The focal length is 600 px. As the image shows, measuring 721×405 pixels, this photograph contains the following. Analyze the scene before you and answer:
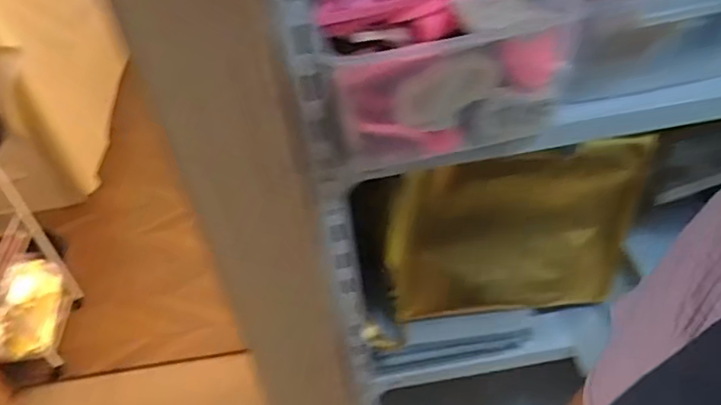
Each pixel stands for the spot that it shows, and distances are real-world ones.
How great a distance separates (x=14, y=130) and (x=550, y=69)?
7.796ft

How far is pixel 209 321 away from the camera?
1988mm

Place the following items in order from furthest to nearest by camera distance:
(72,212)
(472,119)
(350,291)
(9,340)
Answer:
(72,212) → (9,340) → (350,291) → (472,119)

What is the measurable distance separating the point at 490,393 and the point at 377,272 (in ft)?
1.560

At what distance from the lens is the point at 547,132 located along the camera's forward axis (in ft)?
2.102

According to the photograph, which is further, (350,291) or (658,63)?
(350,291)

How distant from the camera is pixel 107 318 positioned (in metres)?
2.046

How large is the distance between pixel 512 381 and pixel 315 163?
0.817 metres

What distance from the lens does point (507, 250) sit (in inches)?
37.32

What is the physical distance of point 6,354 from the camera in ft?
5.946

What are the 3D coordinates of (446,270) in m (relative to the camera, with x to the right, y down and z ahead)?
(0.139, 0.110, 0.969)

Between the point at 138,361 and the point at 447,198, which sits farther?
the point at 138,361

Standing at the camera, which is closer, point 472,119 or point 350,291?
point 472,119

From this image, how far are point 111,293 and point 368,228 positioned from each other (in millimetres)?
1515

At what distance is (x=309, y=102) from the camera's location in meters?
0.584

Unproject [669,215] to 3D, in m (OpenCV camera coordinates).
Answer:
(0.560, 0.024, 1.086)

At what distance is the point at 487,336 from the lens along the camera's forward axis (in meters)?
0.967

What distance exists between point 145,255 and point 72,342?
0.367 metres

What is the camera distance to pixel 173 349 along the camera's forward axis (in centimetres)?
197.9

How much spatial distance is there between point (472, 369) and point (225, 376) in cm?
102.3

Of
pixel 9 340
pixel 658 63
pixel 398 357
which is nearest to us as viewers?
pixel 658 63

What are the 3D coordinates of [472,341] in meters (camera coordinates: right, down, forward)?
(0.182, 0.225, 0.969)

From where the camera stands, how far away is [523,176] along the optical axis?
2.787ft
